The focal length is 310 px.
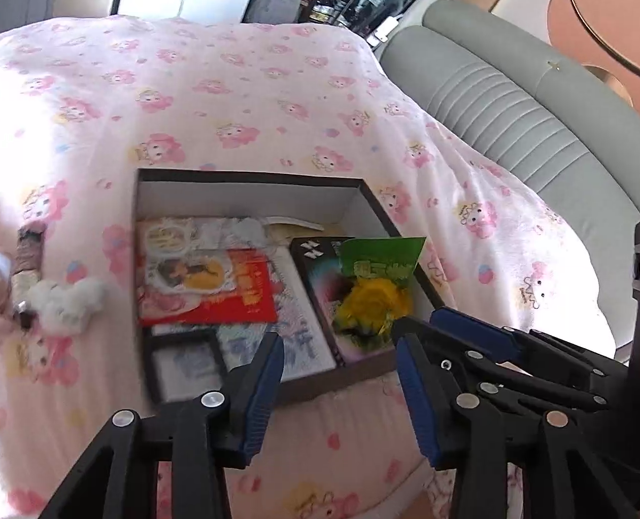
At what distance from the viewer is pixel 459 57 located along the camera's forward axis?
0.898m

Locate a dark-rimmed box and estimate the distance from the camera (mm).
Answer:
(248, 177), 340 mm

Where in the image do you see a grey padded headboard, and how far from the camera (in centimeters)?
(507, 104), 75.7 centimeters

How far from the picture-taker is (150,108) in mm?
470

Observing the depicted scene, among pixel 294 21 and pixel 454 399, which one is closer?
pixel 454 399

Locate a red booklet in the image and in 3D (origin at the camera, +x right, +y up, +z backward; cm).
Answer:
(238, 296), at (-8.1, -3.7, -30.1)

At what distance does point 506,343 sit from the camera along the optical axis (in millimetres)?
141

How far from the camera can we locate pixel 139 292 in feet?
0.840

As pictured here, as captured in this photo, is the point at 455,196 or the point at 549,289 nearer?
the point at 549,289

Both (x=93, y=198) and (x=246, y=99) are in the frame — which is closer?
(x=93, y=198)

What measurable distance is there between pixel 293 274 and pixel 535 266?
398 mm

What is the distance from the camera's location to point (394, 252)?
1.118ft

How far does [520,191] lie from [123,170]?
70.9 cm

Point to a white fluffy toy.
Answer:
(68, 301)

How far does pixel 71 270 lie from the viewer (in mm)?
266

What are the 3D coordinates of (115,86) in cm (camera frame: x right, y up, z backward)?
(-42.5, 35.5, -46.4)

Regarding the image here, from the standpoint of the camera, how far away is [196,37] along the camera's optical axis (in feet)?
2.353

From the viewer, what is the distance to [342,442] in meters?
0.288

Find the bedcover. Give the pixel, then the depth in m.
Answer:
(238, 83), 0.645 m

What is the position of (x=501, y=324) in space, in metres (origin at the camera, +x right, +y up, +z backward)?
(0.272, -0.097, -0.407)

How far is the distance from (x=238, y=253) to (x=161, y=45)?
2.395 feet

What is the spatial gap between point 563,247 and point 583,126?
1.633 ft
